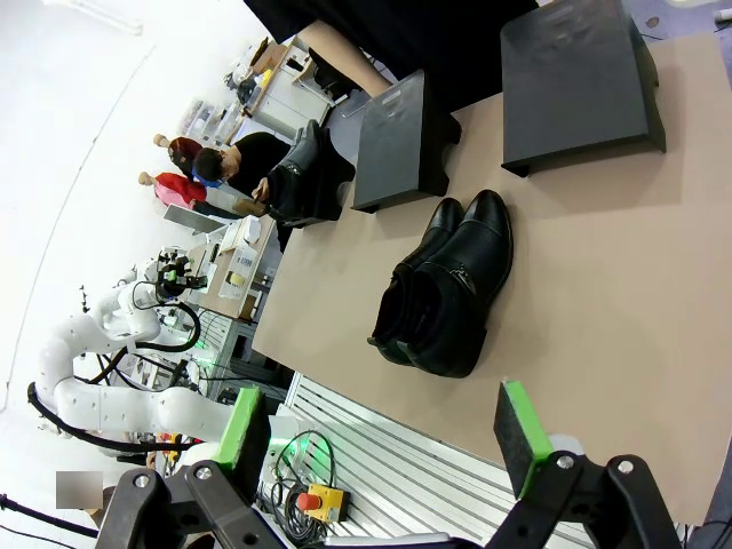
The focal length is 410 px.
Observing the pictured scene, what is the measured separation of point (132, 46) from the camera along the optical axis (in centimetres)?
405.3

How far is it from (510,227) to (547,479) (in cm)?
49.1

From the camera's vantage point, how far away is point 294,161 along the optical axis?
1017mm

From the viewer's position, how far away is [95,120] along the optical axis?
402.7 centimetres

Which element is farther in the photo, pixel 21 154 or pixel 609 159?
pixel 21 154

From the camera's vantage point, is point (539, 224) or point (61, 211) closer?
point (539, 224)

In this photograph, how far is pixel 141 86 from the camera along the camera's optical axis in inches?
167.44

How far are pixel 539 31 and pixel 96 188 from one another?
5124 mm

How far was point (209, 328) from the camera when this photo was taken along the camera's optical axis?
2349 millimetres

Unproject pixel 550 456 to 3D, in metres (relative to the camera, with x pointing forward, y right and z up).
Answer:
(0.110, 0.056, -0.053)

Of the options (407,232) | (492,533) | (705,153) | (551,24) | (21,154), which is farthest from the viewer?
(21,154)

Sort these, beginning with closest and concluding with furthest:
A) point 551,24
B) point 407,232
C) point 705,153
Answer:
point 705,153, point 551,24, point 407,232

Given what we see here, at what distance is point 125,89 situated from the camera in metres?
4.14

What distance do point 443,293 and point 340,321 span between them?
39.0cm

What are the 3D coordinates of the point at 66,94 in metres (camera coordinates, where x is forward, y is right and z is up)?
(3.738, -3.654, 2.291)

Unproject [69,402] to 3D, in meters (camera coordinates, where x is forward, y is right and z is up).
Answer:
(0.730, -0.662, -0.266)

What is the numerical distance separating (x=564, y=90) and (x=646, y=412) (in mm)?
377

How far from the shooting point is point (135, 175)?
14.499 feet

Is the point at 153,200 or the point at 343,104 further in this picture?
the point at 153,200

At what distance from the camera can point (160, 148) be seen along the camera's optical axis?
455.1 centimetres

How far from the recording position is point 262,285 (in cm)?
217.3

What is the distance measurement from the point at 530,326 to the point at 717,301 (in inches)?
9.00

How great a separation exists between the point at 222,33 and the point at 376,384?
5.59 m
